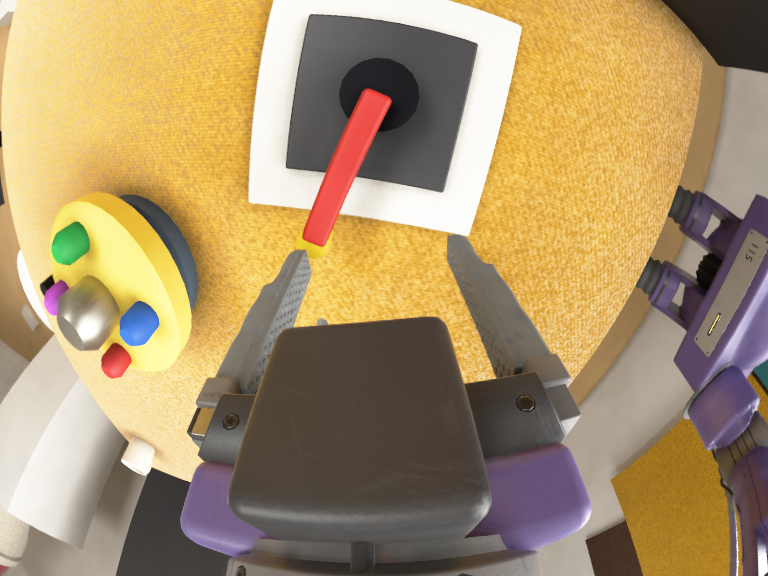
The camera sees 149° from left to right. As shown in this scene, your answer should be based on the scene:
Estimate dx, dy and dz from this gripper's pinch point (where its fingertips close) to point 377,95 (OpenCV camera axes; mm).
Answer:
(0, -78, -42)

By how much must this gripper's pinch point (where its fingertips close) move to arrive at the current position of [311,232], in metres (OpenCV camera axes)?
(-0.039, -0.013, -0.002)

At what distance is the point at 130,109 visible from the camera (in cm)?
14.8

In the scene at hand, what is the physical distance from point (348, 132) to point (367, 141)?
0.011m

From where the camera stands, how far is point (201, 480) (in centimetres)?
4.3

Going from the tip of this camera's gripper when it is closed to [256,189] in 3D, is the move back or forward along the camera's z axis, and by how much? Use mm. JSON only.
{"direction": "forward", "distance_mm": 24}

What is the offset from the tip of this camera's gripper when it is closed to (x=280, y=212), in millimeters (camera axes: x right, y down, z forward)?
(-76, -39, 42)

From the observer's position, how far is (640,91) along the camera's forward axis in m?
0.144

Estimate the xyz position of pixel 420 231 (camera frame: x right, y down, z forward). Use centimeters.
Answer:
(2.8, -4.4, 22.1)

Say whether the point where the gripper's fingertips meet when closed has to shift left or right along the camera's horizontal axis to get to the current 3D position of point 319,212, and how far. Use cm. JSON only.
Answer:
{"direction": "left", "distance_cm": 3.3}

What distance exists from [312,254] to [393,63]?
122 millimetres

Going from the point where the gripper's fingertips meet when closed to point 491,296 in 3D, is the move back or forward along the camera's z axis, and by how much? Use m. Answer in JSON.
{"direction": "back", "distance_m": 0.061}

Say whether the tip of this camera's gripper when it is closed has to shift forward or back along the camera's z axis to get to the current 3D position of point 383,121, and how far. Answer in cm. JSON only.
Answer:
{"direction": "back", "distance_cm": 2.4}

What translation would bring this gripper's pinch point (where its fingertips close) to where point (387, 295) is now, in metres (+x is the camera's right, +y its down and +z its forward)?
(0.007, 0.026, 0.085)

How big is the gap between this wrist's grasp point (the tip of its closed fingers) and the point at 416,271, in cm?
7.9

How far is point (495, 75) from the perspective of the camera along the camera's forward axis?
0.150 m

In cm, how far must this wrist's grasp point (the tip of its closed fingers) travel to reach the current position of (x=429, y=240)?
7.2

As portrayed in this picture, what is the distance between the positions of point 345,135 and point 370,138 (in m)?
0.013

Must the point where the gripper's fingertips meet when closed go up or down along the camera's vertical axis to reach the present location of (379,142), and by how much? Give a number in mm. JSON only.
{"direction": "up", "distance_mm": 74}

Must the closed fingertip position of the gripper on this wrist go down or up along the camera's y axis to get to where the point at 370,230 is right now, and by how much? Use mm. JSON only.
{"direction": "up", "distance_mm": 24}
